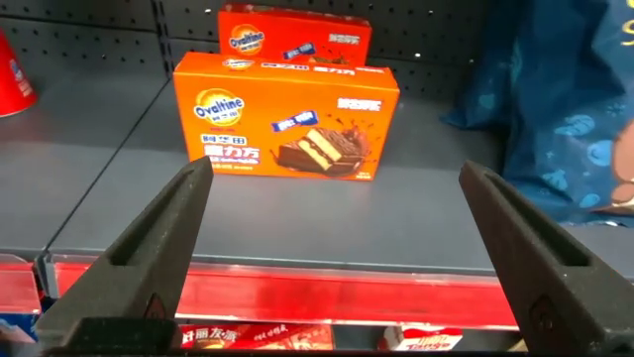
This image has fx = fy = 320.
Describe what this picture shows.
A gripper with two dark fingers is facing a store-style shelf that holds orange and red Ovaltine snack boxes, with blue packaging on the right.
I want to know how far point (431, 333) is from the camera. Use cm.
50.9
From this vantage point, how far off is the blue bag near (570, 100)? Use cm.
27.5
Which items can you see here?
I can see Ovaltine boxes, blue packaging, part of a red container, some red packages on a lower level, a grey shelf and two dark gripper fingers.
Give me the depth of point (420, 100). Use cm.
47.4
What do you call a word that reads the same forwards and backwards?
A word that reads the same in both directions is called a palindrome.
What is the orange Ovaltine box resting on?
The orange Ovaltine box is resting on a grey shelf.
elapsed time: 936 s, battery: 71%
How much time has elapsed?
936 seconds
